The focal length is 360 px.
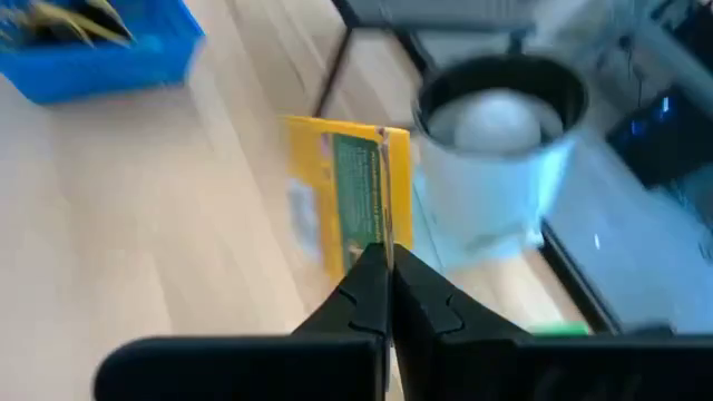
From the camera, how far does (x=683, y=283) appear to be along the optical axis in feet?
6.41

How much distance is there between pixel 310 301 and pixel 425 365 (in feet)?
0.78

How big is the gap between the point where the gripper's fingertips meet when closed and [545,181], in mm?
168

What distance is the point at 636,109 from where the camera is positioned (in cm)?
234.4

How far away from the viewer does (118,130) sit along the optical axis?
1.017 ft

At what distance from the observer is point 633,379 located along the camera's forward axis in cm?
3.6

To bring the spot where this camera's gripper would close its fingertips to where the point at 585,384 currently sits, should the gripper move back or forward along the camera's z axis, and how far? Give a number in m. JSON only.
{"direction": "back", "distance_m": 0.073}

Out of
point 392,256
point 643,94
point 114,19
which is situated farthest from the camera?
point 643,94

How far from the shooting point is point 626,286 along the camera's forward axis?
70.17 inches

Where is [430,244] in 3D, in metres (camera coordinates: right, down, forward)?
(0.073, 0.045, 0.355)

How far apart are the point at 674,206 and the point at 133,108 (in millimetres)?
3054

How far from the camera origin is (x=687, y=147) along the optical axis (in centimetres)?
213.4

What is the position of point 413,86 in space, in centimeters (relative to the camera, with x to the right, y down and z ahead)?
(8.0, -15.6, 50.0)

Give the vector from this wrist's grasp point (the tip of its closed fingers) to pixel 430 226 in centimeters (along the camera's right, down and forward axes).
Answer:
(6.4, 0.9, 25.5)

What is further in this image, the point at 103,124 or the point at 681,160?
the point at 681,160

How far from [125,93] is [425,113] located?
274mm

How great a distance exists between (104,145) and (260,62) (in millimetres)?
190

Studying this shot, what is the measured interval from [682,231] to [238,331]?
9.471ft

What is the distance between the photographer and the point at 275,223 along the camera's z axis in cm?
32.0

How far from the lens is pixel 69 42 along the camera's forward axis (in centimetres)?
29.6

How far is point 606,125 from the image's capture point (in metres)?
2.51

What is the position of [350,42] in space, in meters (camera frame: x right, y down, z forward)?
(-0.004, -0.117, 0.271)

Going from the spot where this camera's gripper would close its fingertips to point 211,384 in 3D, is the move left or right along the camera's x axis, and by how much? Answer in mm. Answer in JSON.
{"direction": "left", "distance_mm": 25}

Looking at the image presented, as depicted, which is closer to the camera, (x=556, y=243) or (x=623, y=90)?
(x=556, y=243)

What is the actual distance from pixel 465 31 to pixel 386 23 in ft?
0.29

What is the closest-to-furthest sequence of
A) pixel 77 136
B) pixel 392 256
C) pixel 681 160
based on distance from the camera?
pixel 392 256 → pixel 77 136 → pixel 681 160

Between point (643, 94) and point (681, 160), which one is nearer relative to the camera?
point (681, 160)
